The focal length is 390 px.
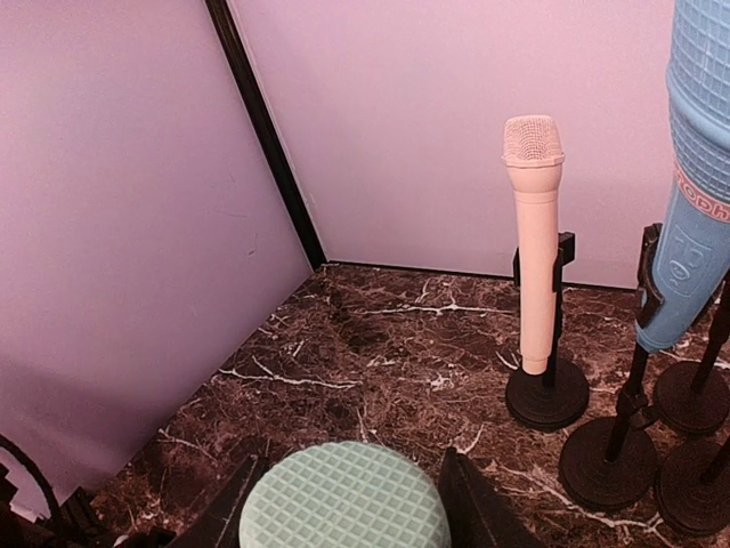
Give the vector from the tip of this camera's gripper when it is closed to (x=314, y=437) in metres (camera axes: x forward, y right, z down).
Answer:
(0.407, -0.055, 0.169)

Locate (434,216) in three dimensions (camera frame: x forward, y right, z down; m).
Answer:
(0.701, 0.145, -0.107)

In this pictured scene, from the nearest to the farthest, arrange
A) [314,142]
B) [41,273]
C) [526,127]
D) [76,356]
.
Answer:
[526,127] → [41,273] → [76,356] → [314,142]

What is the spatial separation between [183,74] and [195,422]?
624 mm

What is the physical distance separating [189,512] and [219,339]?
0.370 metres

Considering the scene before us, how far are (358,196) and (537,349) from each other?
0.525 metres

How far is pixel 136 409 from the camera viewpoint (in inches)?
23.49

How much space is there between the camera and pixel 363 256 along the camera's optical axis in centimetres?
86.7

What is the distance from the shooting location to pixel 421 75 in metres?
0.549

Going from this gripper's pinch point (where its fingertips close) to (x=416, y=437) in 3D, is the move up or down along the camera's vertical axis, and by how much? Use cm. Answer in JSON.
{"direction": "down", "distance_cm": 15.0}

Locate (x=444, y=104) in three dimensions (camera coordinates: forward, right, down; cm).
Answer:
(56.0, 14.0, -26.5)

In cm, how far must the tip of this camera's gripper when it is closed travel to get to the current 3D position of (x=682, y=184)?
12.4

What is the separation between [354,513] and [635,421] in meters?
0.297

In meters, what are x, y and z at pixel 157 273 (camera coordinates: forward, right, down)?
(0.631, -0.347, -0.003)

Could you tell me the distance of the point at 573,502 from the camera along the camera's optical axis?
314 millimetres

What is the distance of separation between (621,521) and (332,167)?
0.742m

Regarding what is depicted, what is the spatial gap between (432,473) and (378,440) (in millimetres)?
88

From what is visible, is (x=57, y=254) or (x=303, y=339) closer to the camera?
(x=57, y=254)

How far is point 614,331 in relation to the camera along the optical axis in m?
0.474

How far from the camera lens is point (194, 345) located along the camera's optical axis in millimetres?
701

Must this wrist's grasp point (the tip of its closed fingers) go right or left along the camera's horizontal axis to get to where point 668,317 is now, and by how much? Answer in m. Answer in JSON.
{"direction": "right", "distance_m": 0.144}

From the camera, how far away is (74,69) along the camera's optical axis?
1.487ft

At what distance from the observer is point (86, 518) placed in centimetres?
44.2

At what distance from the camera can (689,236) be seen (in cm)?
9.5

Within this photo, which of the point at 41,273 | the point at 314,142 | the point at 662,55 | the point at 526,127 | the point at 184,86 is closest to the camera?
the point at 526,127

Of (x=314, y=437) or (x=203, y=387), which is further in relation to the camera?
(x=203, y=387)

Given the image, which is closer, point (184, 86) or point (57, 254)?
point (57, 254)
